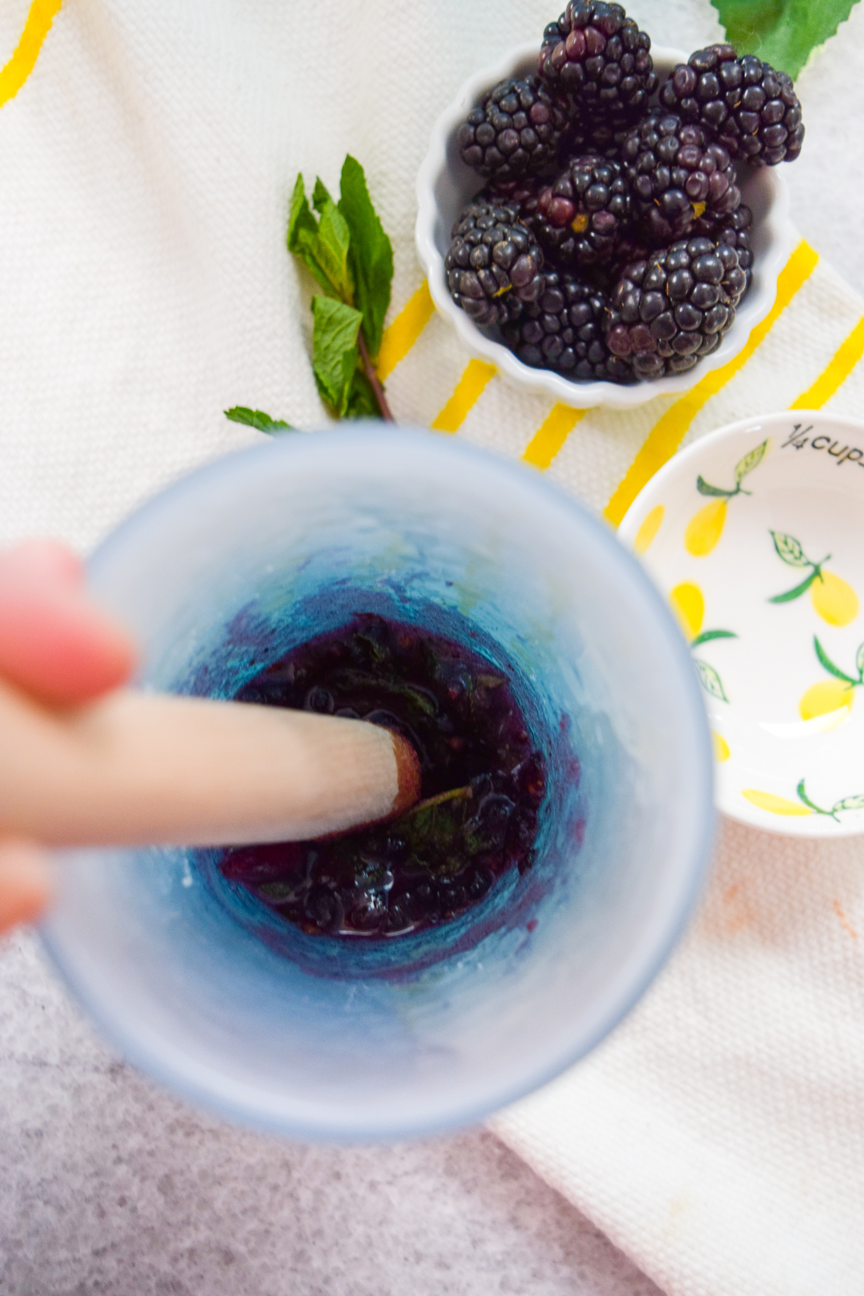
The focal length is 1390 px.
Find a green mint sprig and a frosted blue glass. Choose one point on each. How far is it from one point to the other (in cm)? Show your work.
Green mint sprig: at (342, 300), depth ~ 27.0 cm
Frosted blue glass: at (464, 969), depth ~ 20.1 cm
Offset in the image plane ~ 11.6 cm
Depth offset = 27.0 - 20.1 = 6.9 cm
Total distance = sqrt(offset in the image plane**2 + depth offset**2) = sqrt(11.6**2 + 6.9**2) = 13.5 cm
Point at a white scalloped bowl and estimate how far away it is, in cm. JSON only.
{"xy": [465, 184], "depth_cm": 27.5}
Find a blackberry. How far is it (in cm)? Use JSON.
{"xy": [675, 306], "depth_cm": 25.2}
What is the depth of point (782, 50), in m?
0.282
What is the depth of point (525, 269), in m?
0.255
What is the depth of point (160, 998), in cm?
17.8
